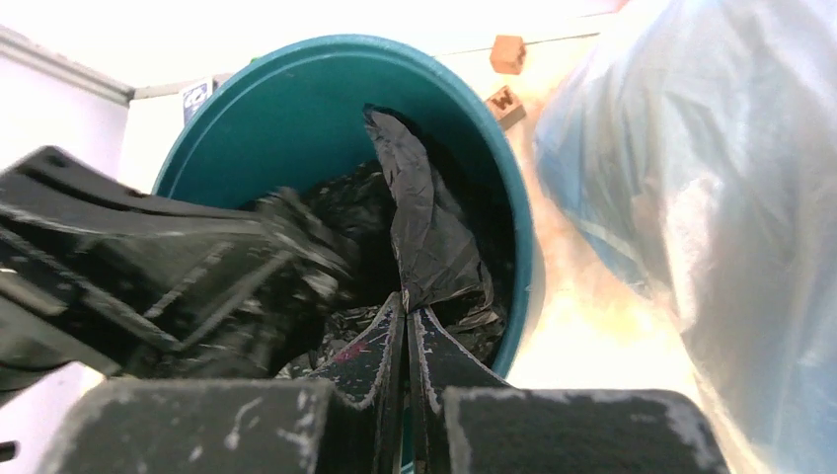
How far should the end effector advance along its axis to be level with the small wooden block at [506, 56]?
36.4 cm.

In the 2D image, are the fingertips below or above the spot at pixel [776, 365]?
The fingertips appear above the spot at pixel [776, 365] in the 2D image.

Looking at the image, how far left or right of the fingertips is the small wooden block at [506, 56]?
For the small wooden block at [506, 56]: 9.9 cm right.

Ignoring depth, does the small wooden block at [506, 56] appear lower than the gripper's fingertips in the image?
No.

